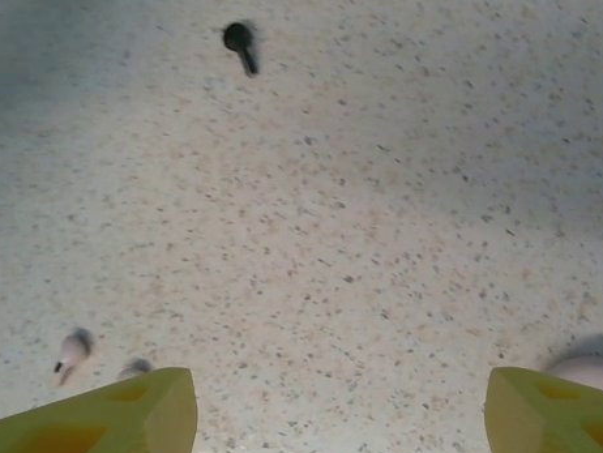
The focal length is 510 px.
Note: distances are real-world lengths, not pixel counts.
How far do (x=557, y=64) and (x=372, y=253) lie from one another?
123 mm

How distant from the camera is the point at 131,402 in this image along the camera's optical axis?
0.079 m

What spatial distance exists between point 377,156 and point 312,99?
4.8 cm

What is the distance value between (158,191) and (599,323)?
232 millimetres

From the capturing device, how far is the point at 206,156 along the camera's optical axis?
0.938 feet

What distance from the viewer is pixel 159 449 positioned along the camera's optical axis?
80 millimetres

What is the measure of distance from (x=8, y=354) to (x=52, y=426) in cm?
28.7

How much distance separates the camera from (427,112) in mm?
245

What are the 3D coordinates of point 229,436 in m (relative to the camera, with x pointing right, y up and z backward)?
(-0.036, -0.105, -0.262)

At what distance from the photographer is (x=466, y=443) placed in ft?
0.727

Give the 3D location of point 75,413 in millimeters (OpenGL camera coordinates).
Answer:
(-32, -27, -76)

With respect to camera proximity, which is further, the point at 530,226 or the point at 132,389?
the point at 530,226

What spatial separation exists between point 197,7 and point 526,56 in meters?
0.189

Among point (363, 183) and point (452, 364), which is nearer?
point (452, 364)

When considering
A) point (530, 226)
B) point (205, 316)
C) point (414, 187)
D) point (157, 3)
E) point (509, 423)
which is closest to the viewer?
point (509, 423)

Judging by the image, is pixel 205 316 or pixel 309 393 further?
pixel 205 316

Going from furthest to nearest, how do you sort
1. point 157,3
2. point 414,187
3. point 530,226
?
1. point 157,3
2. point 414,187
3. point 530,226

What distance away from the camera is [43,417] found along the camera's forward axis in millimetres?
75

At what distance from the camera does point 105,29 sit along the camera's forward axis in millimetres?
324

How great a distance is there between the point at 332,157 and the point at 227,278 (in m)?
0.084

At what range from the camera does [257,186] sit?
272mm

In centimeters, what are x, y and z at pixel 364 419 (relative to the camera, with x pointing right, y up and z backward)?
(3.0, -8.9, -23.9)

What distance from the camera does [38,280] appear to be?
318 mm
